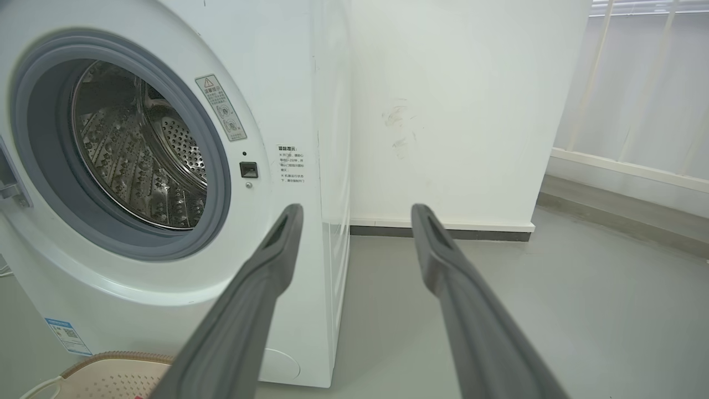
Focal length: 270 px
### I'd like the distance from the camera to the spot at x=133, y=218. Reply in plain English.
Roughly 523 mm from the viewpoint.

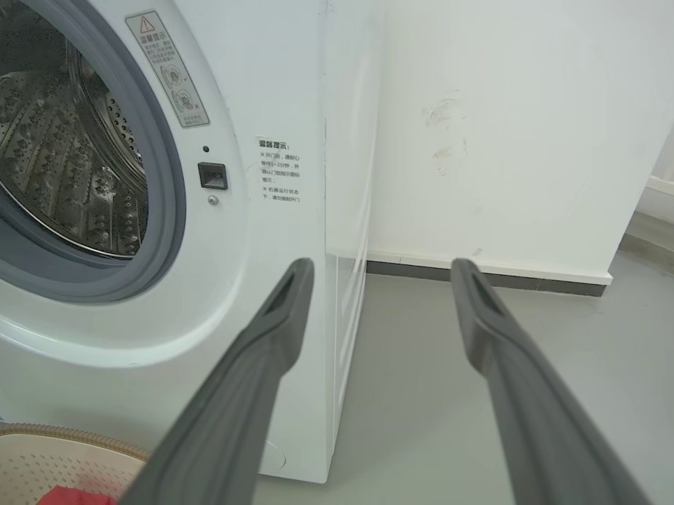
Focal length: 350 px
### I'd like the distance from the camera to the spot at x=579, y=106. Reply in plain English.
Roughly 716 mm from the viewpoint.

